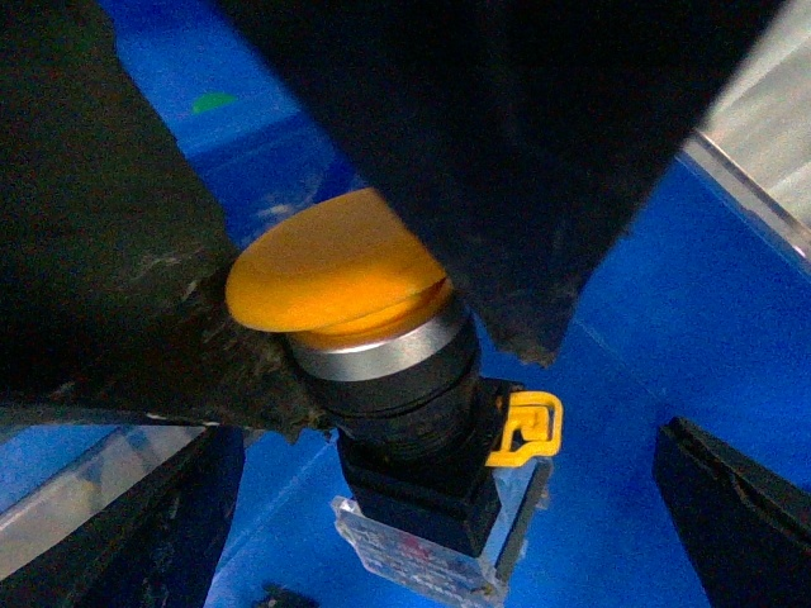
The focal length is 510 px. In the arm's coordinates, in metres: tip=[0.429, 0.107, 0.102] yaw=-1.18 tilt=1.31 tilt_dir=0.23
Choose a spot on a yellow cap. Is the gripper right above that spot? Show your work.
Yellow cap: at (338, 269)
Going straight down, the gripper lands at: (445, 423)
Error right in the image ~ -0.037 m
Error up in the image ~ -0.003 m
Image right, in the arm's axes = (cos(yaw), sin(yaw)) = (cos(-1.18), sin(-1.18)) = (0.381, -0.925)
Image up, in the arm's axes = (-sin(yaw), cos(yaw)) = (0.925, 0.381)
Move = error right * image right + error up * image up = -0.037 * (0.381, -0.925) + (-0.003) * (0.925, 0.381) = (-0.017, 0.033) m
Target = tip + move = (0.429, 0.107) + (-0.017, 0.033) = (0.412, 0.140) m
Length of the move = sqrt((-0.017)**2 + 0.033**2) = 0.037 m
Lined up (within 0.02 m)? 0.037 >= 0.02, so no
